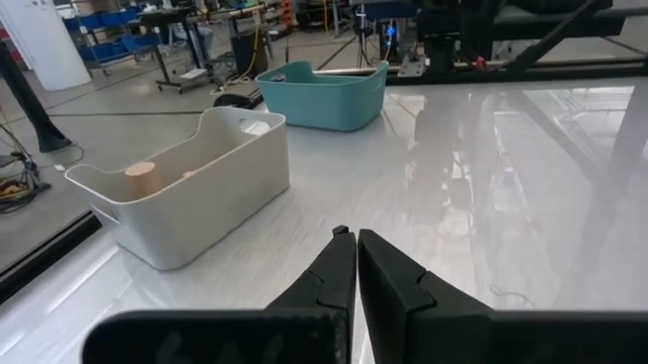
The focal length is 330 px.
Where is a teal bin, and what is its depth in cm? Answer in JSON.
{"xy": [334, 102], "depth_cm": 49.2}
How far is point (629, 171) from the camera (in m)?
0.345
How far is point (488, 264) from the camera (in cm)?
27.1
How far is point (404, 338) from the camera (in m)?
0.062
